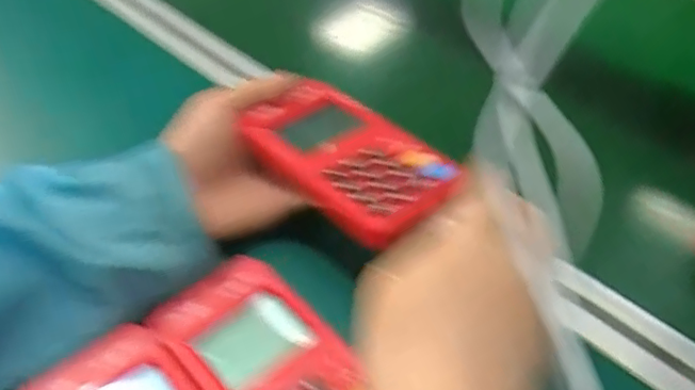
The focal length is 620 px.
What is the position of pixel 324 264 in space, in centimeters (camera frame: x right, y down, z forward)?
(-1.4, 4.4, 38.7)

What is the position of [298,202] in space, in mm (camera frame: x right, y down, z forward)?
(-29, 5, 373)

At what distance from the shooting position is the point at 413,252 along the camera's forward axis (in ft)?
0.93

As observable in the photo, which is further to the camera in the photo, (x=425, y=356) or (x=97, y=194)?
(x=97, y=194)

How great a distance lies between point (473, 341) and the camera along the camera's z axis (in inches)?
10.62

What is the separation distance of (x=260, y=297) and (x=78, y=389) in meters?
0.10

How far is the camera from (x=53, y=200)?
326 millimetres

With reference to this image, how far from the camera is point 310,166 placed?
34.6cm

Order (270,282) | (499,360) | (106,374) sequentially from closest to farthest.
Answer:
(499,360)
(106,374)
(270,282)

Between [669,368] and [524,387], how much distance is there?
0.12 meters

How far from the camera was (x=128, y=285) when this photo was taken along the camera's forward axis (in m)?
0.32

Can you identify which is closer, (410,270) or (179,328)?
(410,270)

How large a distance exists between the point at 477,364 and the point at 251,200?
0.567 ft

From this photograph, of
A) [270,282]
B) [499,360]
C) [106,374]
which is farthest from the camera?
[270,282]

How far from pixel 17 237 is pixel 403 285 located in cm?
18.8

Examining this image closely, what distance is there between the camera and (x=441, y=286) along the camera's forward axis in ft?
0.90

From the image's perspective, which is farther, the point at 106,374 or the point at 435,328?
the point at 106,374

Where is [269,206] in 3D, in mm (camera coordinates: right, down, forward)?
(-48, 7, 377)

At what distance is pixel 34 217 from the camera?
307mm

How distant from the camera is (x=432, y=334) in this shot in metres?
0.27

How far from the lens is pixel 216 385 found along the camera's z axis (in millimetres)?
296

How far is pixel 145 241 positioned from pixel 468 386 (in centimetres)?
17.6

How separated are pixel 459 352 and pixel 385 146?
0.425 feet
